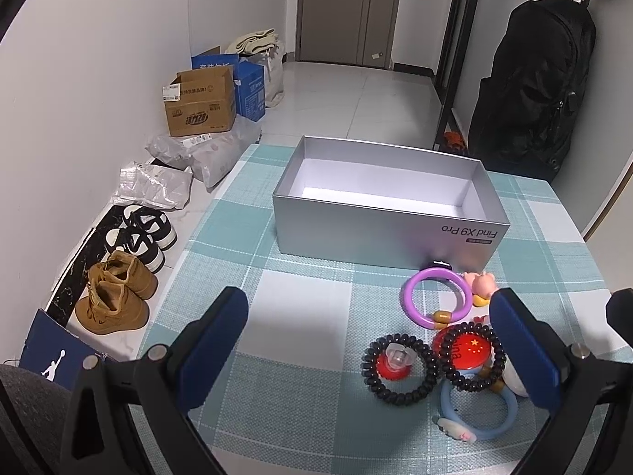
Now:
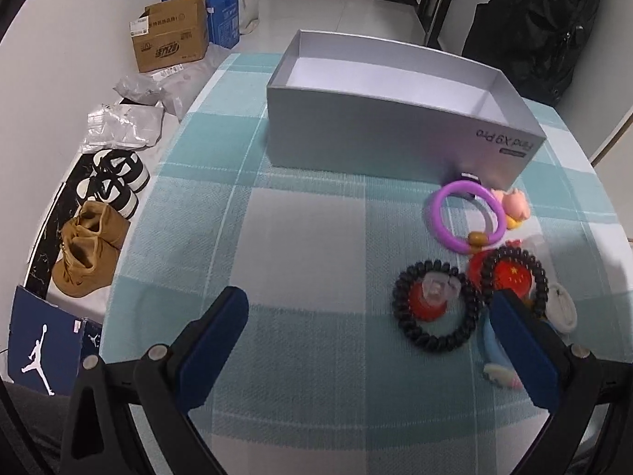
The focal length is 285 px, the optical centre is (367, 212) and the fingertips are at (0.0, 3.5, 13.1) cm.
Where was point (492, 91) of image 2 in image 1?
[474, 180]
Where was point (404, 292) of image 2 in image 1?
[373, 357]
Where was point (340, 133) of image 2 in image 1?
[332, 231]
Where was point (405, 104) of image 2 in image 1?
[381, 209]
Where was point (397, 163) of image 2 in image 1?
[380, 254]
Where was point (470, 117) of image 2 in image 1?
[438, 215]
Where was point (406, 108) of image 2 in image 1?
[382, 212]
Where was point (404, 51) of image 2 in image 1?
[394, 152]
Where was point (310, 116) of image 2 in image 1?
[308, 217]
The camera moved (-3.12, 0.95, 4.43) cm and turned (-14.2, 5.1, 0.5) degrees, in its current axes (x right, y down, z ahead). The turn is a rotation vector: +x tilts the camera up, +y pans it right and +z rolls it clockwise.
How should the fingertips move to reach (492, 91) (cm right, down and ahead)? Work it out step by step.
Match in image 1: (474, 180)
Lens distortion: too large to triangulate
Depth ≈ 23.0 cm
Right of the camera ≈ 11.7 cm
Down from the camera ≈ -11.2 cm
From the fingertips = (right, down, depth) - fingertips = (11.7, -11.2, 23.0) - (0.0, 3.5, 13.1) = (11.7, -14.7, 9.9) cm
If I closed now, would that point be between the fingertips? no
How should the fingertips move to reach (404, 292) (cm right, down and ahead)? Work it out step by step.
Match in image 1: (373, 357)
Lens distortion: large, but it mostly cancels out here
Without the rotation = (373, 357) rotated by (14.2, -5.1, -0.5) degrees = (349, 277)
Parallax in x = 349 - 404 = -55 px
Pixels from centre = 349 - 367 = -18 px
Depth = (focal length × move right - pixels from centre × move ahead) / parallax = (285 × (-3.12) - (-18) × 4.43) / (-55) = (-889.2 - (-79.74)) / (-55) = -809.46 / (-55) = 14.7 cm
Right of the camera ≈ 2.0 cm
Down from the camera ≈ 4.3 cm
From the fingertips = (right, down, depth) - fingertips = (2.0, 4.3, 14.7) - (0.0, 3.5, 13.1) = (2.0, 0.8, 1.6) cm
If I closed now, would that point be between the fingertips? maybe
